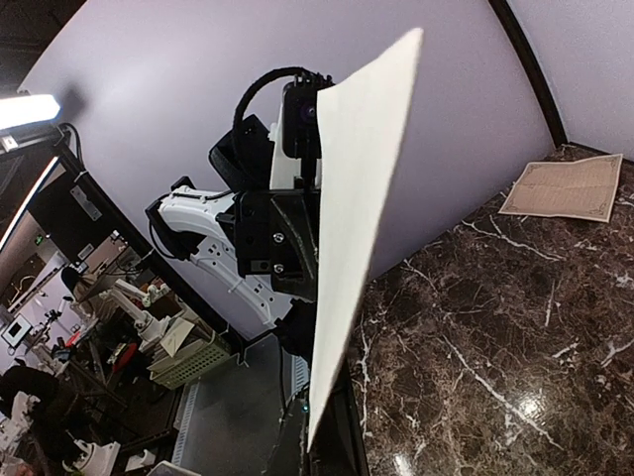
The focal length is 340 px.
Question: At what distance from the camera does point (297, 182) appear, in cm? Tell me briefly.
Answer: The distance from the camera to point (297, 182) is 23 cm.

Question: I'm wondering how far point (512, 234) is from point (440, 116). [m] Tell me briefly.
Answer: The distance of point (440, 116) from point (512, 234) is about 0.30 m.

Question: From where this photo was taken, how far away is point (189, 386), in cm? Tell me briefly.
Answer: The camera sees point (189, 386) at a depth of 89 cm.

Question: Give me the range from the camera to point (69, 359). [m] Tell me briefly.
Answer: The distance from the camera to point (69, 359) is 2.52 m.

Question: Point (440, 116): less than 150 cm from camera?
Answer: yep

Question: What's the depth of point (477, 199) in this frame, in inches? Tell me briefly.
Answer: The estimated depth of point (477, 199) from the camera is 30 in.

